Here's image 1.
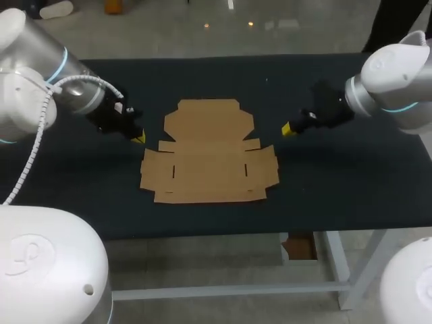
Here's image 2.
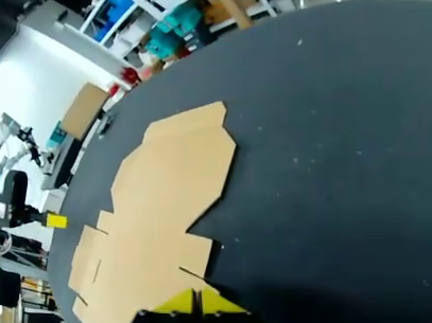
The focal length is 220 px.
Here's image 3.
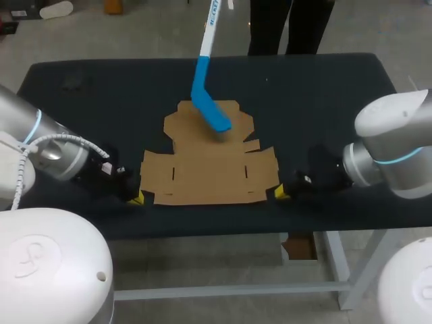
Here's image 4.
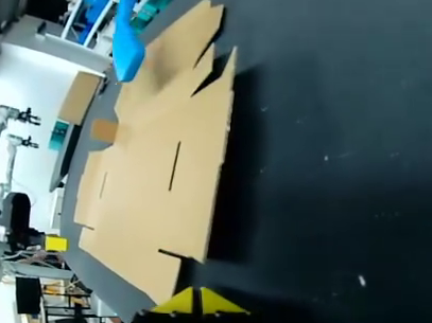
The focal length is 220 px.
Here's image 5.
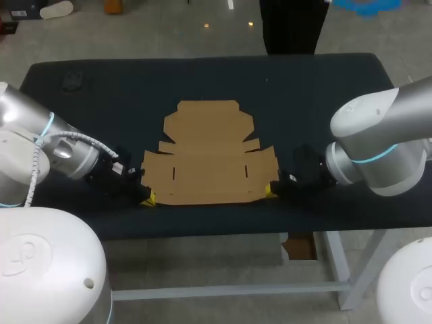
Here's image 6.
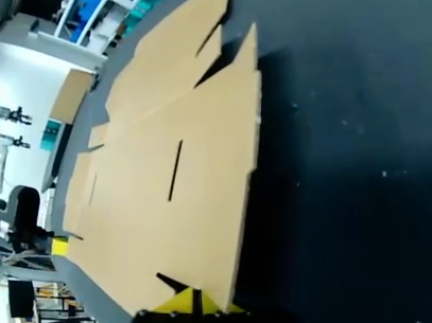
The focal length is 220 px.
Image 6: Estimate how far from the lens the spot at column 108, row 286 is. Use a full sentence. The camera sees the spot at column 108, row 286 at a depth of 160 millimetres.
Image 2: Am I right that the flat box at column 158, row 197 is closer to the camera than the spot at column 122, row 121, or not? yep
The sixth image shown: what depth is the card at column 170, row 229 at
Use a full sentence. The camera is separated from the card at column 170, row 229 by 123 millimetres.
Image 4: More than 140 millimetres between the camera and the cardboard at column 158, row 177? yep
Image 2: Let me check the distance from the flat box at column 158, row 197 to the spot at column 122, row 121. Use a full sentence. The straight-line distance between the flat box at column 158, row 197 and the spot at column 122, row 121 is 386 millimetres.
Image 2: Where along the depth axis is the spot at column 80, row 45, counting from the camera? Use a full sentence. The depth of the spot at column 80, row 45 is 2676 millimetres.
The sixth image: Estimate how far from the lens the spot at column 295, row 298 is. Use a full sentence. The distance from the camera to the spot at column 295, row 298 is 69 millimetres.
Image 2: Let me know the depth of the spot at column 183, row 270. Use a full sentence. The camera depth at the spot at column 183, row 270 is 202 millimetres.
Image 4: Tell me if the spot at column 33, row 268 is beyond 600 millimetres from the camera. yep
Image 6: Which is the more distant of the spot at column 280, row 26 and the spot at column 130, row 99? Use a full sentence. Depth comparison of the spot at column 280, row 26 and the spot at column 130, row 99: the farther is the spot at column 130, row 99.
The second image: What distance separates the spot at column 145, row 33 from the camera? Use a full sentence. The spot at column 145, row 33 lies at roughly 2533 millimetres from the camera.
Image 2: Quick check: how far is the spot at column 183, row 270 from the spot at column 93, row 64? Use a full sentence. The straight-line distance between the spot at column 183, row 270 and the spot at column 93, row 64 is 3640 millimetres.
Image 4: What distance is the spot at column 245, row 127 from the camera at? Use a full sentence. Relative to the camera, the spot at column 245, row 127 sits at a depth of 140 millimetres.
